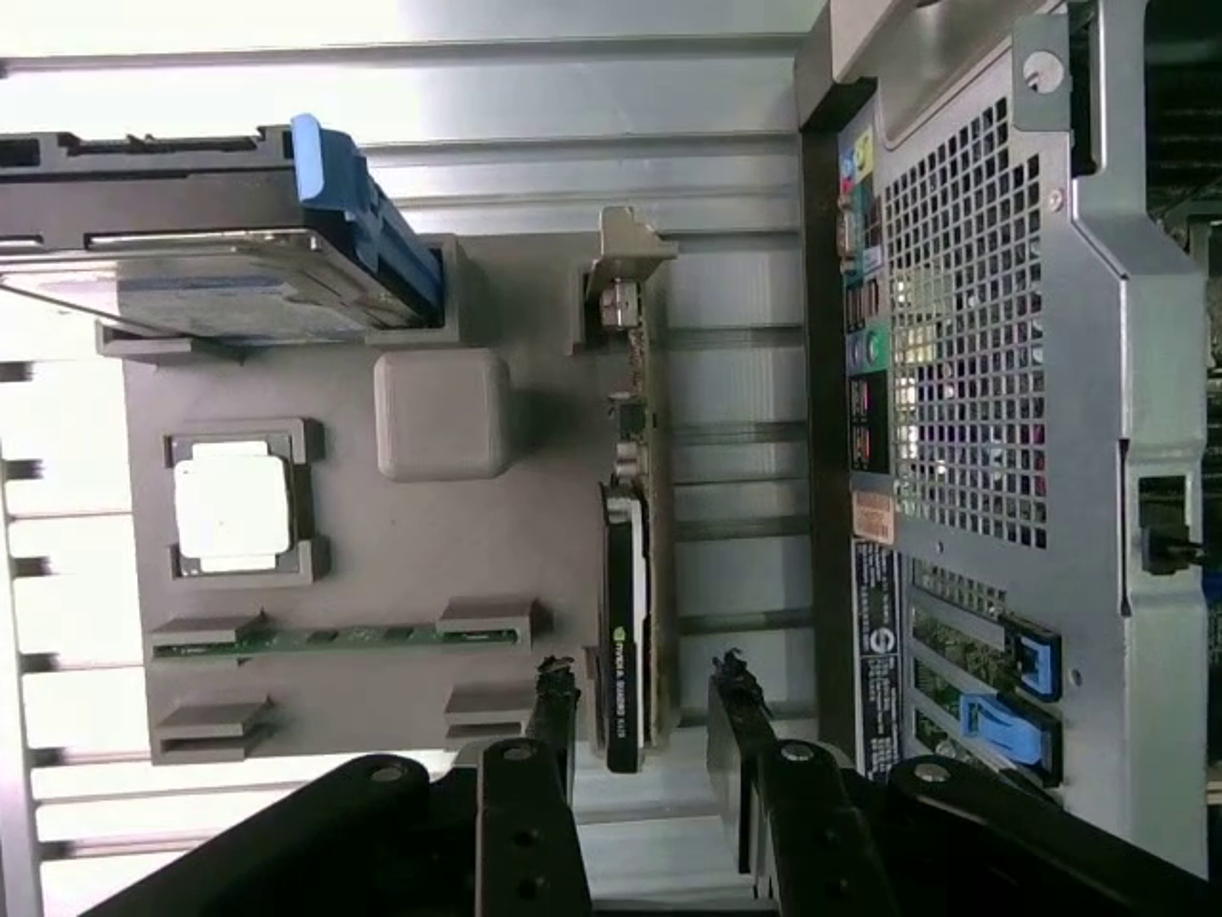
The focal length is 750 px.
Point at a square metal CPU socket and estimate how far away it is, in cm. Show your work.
Pixel: (243, 520)
Endpoints: (241, 423), (246, 587)
Size in the image = sqrt((246 - 241)^2 + (587 - 423)^2) = 164 px
Real size: about 6.4 cm
Distance = focal length * real size / size in the image = 750 * 6.4 / 164 = 29.3 cm
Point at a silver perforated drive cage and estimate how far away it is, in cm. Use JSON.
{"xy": [1045, 306], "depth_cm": 17.0}
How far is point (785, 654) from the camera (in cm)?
31.9
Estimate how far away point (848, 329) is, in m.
0.292
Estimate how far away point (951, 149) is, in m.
0.211
